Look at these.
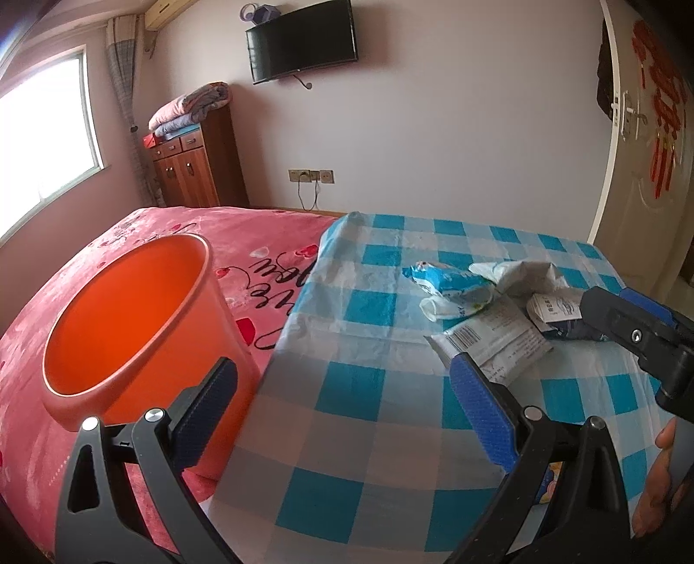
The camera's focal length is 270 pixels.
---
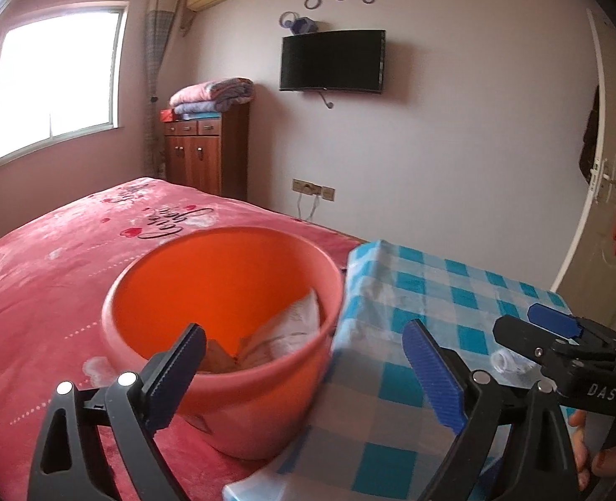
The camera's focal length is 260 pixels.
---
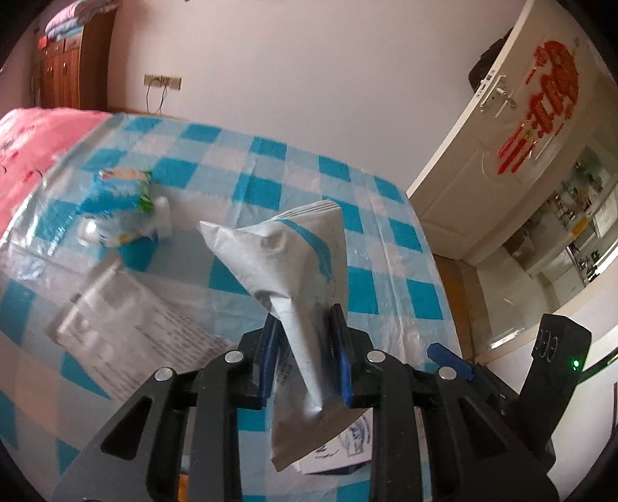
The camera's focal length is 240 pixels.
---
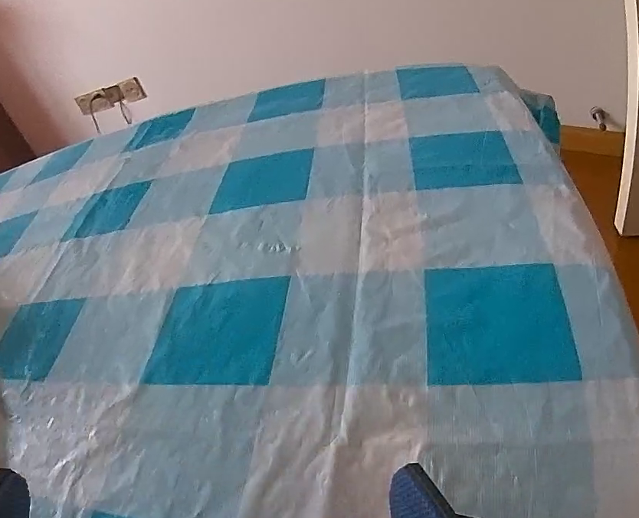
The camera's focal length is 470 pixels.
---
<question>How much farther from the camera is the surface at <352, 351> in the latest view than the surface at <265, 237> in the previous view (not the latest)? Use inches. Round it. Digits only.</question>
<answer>3</answer>
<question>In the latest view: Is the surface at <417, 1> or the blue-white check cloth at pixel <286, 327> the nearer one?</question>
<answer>blue-white check cloth at pixel <286, 327></answer>
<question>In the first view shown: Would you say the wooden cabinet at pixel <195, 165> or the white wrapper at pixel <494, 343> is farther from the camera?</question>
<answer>wooden cabinet</answer>
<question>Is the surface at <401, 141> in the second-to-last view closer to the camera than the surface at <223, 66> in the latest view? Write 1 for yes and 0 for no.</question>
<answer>1</answer>
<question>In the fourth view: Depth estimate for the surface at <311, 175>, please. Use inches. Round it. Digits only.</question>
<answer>10</answer>
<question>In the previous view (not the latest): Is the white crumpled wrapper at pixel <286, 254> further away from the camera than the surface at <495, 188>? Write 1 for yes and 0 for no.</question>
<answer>0</answer>
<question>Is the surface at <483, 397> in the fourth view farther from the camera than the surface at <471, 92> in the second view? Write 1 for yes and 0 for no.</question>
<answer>0</answer>
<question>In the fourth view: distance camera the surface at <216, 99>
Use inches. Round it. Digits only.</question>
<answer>61</answer>
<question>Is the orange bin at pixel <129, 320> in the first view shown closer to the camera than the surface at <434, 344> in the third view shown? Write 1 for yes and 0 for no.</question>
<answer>0</answer>
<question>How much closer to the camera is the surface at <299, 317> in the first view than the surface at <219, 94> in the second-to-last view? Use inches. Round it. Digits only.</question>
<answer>33</answer>
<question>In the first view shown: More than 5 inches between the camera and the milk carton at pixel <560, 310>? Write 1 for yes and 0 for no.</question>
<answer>1</answer>
